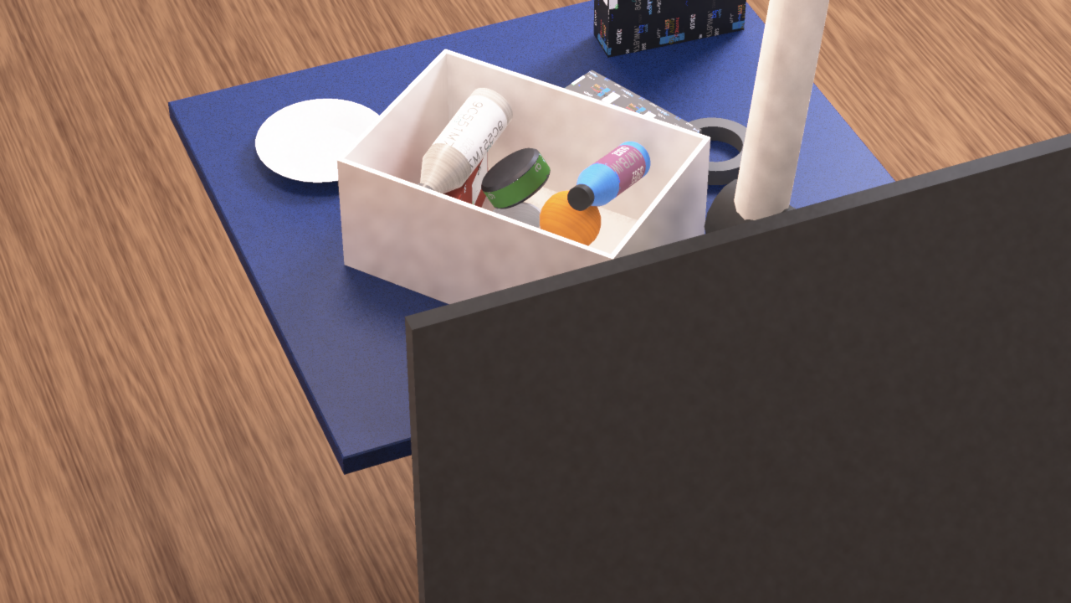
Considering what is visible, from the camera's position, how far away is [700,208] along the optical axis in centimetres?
298.2

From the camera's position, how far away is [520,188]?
2.901m

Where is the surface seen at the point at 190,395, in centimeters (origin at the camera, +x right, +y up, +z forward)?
(-57.6, -15.7, 395.5)

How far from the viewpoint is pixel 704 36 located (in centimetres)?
336.3

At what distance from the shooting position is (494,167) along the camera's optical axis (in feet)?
9.707

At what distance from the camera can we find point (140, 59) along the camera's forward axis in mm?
4654

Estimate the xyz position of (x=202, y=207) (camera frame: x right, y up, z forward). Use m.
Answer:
(-0.606, 0.172, 4.318)

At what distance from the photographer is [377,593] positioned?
3634 mm

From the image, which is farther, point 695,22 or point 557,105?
point 695,22

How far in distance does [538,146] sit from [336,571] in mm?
913

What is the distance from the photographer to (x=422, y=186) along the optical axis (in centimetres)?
290.5

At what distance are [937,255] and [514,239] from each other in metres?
0.573

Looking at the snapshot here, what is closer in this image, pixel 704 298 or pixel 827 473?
pixel 704 298

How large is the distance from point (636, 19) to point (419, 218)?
58.6cm

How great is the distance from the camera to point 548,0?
4.801 metres

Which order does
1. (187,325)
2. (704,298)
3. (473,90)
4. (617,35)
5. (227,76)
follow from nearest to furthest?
1. (704,298)
2. (473,90)
3. (617,35)
4. (187,325)
5. (227,76)

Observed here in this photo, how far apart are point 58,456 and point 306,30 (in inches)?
48.03
